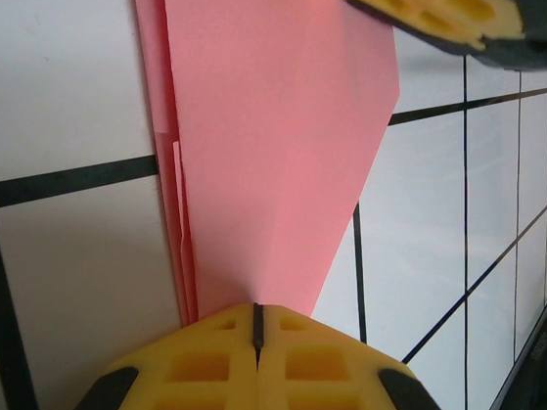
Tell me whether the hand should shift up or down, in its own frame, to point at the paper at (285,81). up
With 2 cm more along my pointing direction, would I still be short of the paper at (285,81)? yes
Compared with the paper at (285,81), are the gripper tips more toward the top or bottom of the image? bottom
